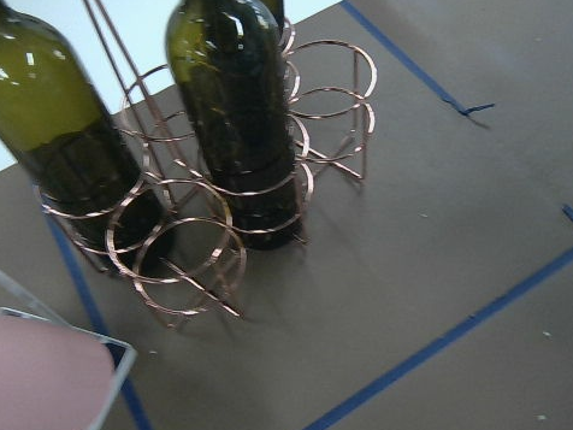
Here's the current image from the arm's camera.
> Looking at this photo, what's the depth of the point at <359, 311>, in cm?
47.0 cm
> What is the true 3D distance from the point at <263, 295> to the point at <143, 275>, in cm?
10.9 cm
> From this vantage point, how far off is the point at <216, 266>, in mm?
500 mm
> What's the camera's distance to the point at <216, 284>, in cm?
49.4 cm
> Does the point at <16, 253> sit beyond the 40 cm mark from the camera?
Yes
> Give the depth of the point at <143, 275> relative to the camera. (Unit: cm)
50.1 cm
